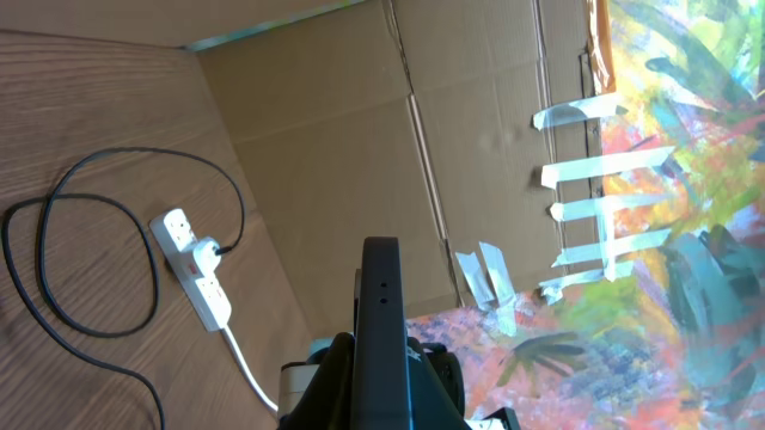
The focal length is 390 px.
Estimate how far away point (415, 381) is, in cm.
6.9
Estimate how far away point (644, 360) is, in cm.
117.5
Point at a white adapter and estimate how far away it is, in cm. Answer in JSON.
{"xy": [189, 252], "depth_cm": 57.1}
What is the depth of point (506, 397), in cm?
122.9
